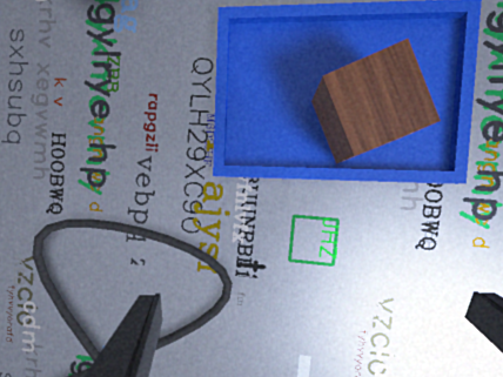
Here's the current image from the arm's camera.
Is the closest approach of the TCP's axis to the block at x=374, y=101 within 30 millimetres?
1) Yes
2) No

2)

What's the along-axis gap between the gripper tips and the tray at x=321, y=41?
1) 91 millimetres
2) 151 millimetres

2)

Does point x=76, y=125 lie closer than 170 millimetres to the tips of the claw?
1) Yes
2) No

2)

